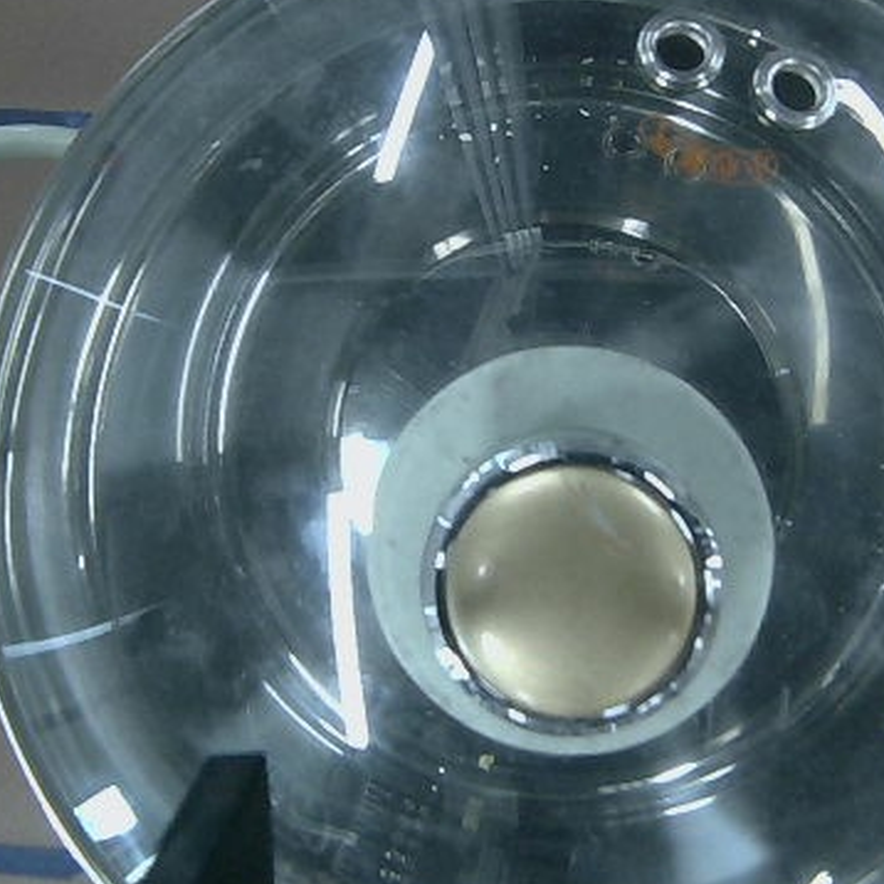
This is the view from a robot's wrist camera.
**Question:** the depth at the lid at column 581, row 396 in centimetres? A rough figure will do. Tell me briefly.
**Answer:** Estimated at 19 centimeters.

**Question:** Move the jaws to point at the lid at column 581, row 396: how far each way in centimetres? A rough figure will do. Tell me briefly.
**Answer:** 0 centimeters to the left and 5 centimeters up, then it's aligned.

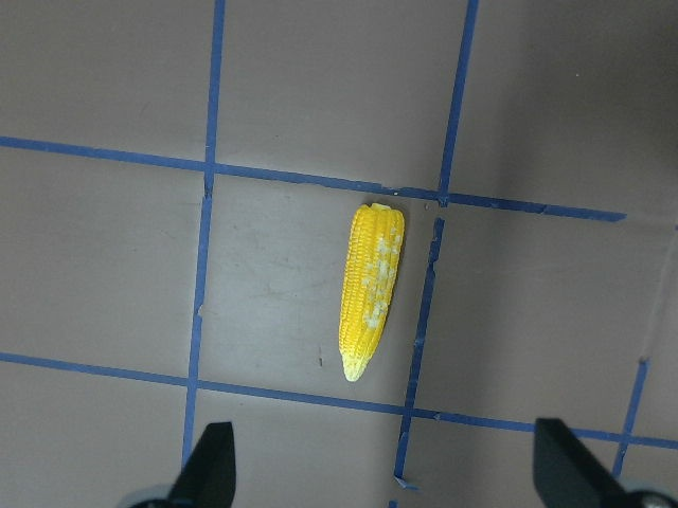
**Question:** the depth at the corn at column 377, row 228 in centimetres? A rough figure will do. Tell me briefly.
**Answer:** Estimated at 46 centimeters.

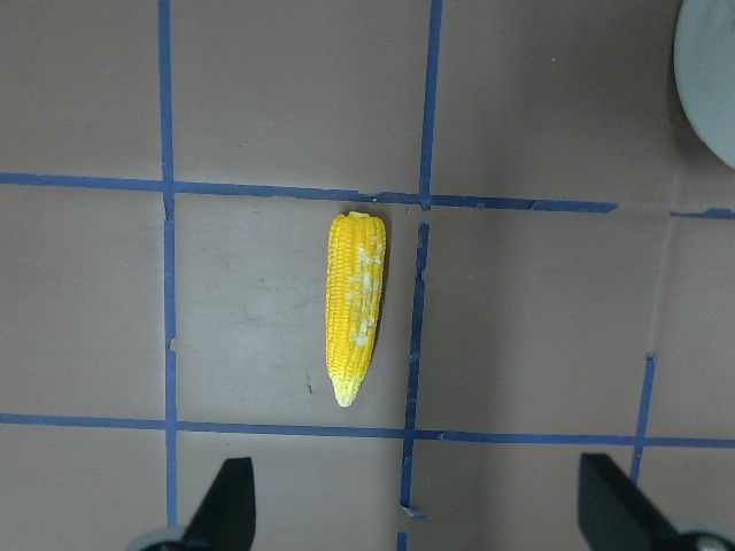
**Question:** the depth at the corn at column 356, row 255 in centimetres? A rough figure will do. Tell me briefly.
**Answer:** Estimated at 46 centimeters.

